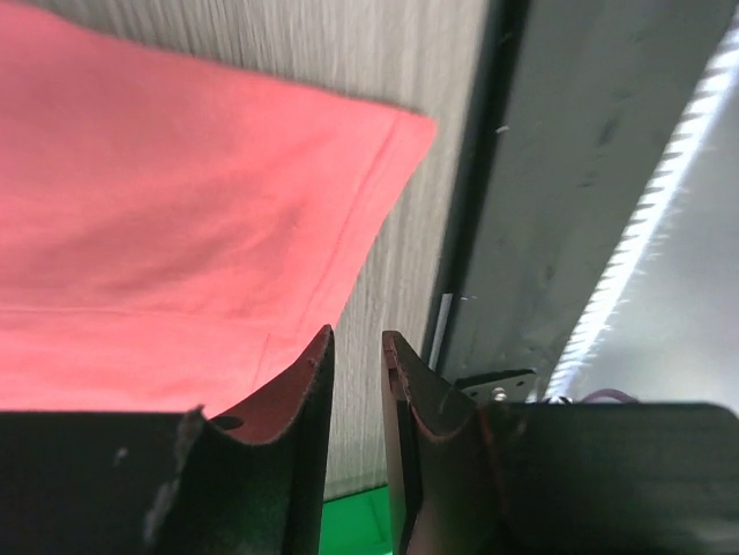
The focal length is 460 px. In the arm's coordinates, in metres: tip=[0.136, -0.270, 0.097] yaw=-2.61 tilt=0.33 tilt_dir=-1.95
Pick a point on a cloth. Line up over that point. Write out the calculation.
Cloth: at (193, 205)
Spot straight below the gripper: (316, 214)
Offset right in the picture ≈ -0.052 m
Offset up in the picture ≈ 0.013 m
Picture right, in the arm's axes = (cos(yaw), sin(yaw)) = (cos(-2.61), sin(-2.61)) = (-0.862, -0.507)
Picture up, in the arm's axes = (-sin(yaw), cos(yaw)) = (0.507, -0.862)
Move = offset right · picture right + offset up · picture up = -0.052 · (-0.862, -0.507) + 0.013 · (0.507, -0.862) = (0.051, 0.015) m
New position = tip + move = (0.136, -0.270) + (0.051, 0.015) = (0.187, -0.255) m
Distance to move = √(0.051² + 0.015²) = 0.053 m
Lined up already (within 0.02 m)? 0.053 ≥ 0.02, so no
